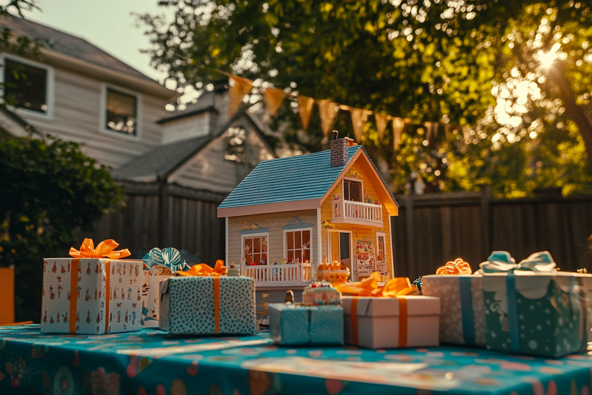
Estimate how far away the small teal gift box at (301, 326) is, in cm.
160.5
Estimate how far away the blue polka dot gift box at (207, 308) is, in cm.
189.6
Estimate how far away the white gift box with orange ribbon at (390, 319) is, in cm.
161.3
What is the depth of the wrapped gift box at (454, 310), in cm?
167.8
